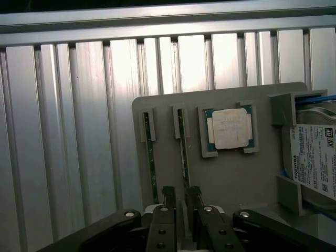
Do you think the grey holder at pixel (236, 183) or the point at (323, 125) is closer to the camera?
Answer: point at (323, 125)
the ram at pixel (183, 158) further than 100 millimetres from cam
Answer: yes
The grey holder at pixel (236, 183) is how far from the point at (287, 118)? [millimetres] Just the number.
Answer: 93
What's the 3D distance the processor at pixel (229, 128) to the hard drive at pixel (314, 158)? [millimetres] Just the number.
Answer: 82
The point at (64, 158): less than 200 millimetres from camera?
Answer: no
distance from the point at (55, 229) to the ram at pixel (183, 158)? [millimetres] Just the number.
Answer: 179
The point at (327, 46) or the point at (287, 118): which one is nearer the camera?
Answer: point at (287, 118)
